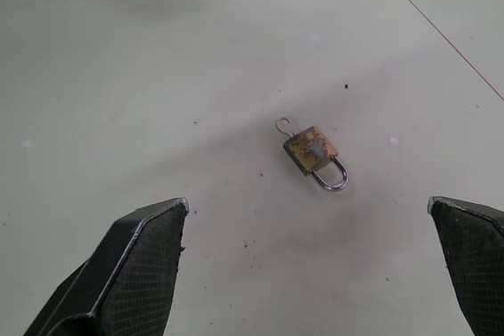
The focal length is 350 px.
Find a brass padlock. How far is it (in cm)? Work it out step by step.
Location: (309, 149)
Edges: (296, 165), (328, 140)
Size in pixels = √((328 − 296)² + (165 − 140)²) = 41 px
Real size ≈ 2.4 cm
Distance from the camera = focal length × real size / size in pixels = 350 × 2.4 / 41 = 20.5 cm
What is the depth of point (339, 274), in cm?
16.9
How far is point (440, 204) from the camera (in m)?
0.099
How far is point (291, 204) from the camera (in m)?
0.190
